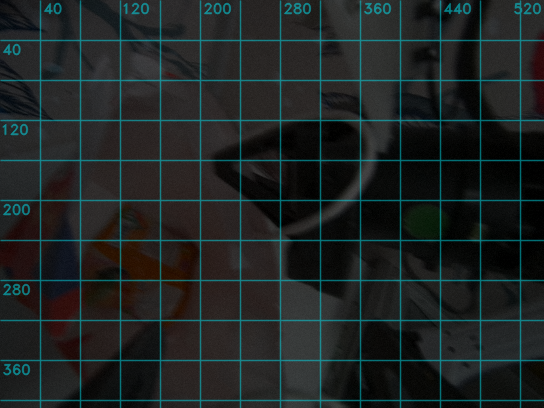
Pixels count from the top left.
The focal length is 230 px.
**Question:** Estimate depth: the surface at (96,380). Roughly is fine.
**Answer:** 63 mm.

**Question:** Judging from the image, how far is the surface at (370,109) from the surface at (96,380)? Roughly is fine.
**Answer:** 123 mm.

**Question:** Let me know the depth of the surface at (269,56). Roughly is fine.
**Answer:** 606 mm.

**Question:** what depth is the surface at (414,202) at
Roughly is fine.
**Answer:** 94 mm.

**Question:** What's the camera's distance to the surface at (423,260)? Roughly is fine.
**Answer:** 107 mm.

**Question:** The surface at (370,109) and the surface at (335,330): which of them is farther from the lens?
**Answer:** The surface at (335,330).

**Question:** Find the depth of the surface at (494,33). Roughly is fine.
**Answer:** 376 mm.

